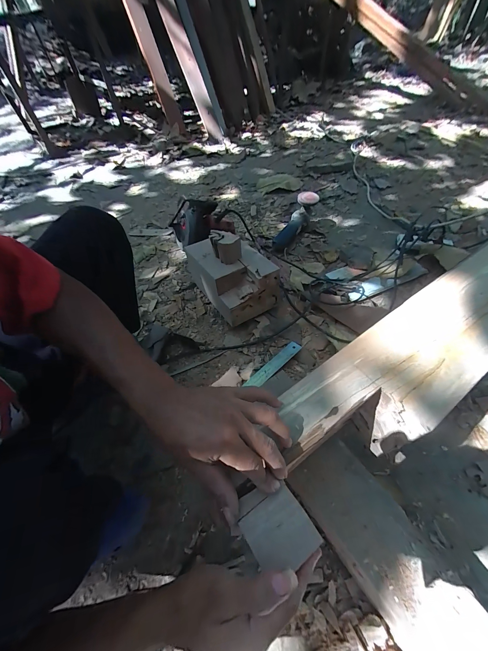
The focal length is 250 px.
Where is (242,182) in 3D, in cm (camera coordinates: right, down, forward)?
(-0.7, -75.0, 133.5)

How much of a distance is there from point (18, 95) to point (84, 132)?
13.85 inches

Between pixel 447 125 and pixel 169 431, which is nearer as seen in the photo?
pixel 169 431

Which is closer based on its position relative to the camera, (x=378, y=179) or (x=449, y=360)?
(x=449, y=360)

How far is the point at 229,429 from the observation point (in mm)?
235

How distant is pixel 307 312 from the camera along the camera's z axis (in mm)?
787

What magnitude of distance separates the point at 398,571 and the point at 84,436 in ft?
2.13

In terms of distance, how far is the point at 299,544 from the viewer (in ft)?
0.78

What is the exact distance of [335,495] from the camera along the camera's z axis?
0.40 m

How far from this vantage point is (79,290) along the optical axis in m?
0.33

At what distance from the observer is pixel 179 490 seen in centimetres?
52.2

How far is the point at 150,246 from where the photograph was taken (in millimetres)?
1028

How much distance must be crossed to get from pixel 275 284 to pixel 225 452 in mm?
558

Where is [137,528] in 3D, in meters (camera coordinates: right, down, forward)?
(-0.199, 0.379, 0.474)

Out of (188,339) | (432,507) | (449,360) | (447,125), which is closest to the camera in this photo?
(449,360)

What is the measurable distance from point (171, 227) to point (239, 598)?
3.583 ft

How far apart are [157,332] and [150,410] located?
1.768 feet

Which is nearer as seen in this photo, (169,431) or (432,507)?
(169,431)

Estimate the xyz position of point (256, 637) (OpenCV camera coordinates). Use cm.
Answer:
(1.1, 25.4, 20.6)

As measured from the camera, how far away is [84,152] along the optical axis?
5.242ft

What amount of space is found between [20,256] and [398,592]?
0.60 m

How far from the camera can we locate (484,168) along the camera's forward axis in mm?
1334

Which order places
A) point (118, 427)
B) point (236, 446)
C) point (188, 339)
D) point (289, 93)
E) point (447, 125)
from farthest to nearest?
point (289, 93)
point (447, 125)
point (188, 339)
point (118, 427)
point (236, 446)
